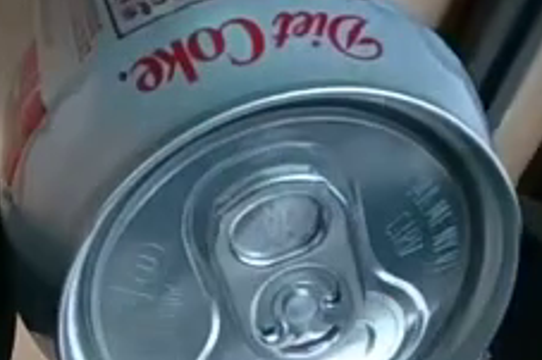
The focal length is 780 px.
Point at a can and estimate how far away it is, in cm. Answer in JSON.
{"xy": [261, 208], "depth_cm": 8.3}
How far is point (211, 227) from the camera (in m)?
0.083
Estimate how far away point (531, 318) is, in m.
0.088
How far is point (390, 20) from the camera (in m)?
0.086
